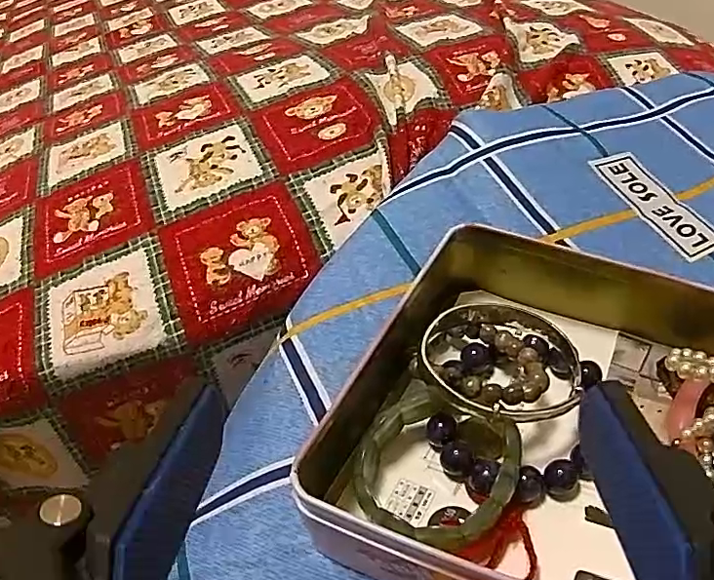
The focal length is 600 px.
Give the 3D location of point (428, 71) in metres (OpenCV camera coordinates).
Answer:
(0.060, -0.185, 0.483)

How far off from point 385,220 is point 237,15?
1.834 feet

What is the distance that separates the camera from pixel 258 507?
0.743ft

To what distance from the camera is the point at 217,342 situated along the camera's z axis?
0.361 metres

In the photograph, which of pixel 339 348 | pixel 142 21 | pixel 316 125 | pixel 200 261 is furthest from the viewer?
pixel 142 21

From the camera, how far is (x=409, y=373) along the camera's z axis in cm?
24.1

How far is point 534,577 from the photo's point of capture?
0.192 metres

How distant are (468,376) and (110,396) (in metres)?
0.233

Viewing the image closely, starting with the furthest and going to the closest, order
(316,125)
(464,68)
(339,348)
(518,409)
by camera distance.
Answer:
(464,68)
(316,125)
(339,348)
(518,409)

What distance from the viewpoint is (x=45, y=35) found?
85.7cm

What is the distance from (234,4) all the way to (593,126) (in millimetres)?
619

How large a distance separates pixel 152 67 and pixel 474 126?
427 millimetres

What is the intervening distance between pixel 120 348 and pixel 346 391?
189 mm

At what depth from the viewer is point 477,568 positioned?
0.157m

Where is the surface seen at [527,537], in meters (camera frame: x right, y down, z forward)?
(0.061, 0.093, 0.202)

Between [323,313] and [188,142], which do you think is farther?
[188,142]

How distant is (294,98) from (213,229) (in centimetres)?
15.8

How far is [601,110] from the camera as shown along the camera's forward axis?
394mm

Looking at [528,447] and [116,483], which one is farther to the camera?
[528,447]

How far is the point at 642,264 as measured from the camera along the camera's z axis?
0.984 feet

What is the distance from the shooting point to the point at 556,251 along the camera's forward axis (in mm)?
252

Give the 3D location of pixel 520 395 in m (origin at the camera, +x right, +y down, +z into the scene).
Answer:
(0.065, 0.044, 0.235)

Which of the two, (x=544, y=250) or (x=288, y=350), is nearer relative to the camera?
(x=544, y=250)
